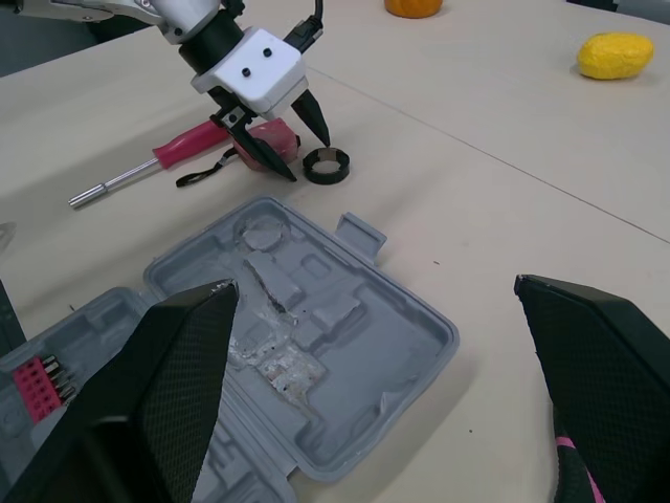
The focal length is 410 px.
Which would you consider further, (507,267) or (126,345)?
(507,267)

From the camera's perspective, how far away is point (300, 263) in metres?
0.304

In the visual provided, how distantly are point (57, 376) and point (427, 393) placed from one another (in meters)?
0.228

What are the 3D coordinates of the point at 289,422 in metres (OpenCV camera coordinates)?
(-0.026, 0.093, 0.224)

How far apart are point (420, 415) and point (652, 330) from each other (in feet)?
0.608

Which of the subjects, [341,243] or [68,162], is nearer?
[341,243]

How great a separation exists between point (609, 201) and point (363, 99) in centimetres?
27.2

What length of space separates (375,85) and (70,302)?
15.23 inches

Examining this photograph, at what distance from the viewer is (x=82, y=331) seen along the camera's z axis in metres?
0.276

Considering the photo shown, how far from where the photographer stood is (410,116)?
440 millimetres

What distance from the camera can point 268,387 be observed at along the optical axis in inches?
9.38

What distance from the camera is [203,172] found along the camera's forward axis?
1.308 feet

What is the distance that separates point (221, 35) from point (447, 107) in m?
0.256

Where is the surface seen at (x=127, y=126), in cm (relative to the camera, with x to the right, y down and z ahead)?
(-24.1, -14.4, 47.0)

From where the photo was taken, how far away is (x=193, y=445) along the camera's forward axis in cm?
7.3

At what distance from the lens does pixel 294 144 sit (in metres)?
0.402

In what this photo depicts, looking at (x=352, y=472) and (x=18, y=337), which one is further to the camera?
(x=18, y=337)

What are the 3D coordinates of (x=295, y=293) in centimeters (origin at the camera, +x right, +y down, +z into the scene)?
(-2.8, 2.8, 28.0)

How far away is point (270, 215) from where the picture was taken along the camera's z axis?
0.339 metres

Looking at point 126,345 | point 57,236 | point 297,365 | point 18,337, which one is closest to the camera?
point 126,345

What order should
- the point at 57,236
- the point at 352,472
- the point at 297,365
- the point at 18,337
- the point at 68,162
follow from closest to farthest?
1. the point at 352,472
2. the point at 297,365
3. the point at 18,337
4. the point at 57,236
5. the point at 68,162

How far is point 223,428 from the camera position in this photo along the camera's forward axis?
222mm

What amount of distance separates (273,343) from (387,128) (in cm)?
26.5
